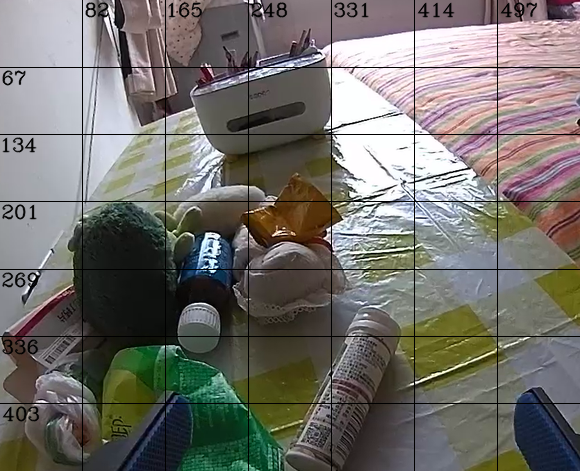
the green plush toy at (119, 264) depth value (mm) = 299
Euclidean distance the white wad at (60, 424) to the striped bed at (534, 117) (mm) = 635
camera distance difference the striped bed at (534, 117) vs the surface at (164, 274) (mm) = 208
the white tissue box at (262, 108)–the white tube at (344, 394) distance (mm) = 462
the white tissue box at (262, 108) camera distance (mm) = 585
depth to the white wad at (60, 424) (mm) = 205
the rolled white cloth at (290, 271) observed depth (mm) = 301
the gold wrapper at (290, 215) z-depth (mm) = 354
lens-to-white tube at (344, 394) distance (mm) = 209
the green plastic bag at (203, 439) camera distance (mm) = 212
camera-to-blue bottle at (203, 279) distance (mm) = 321
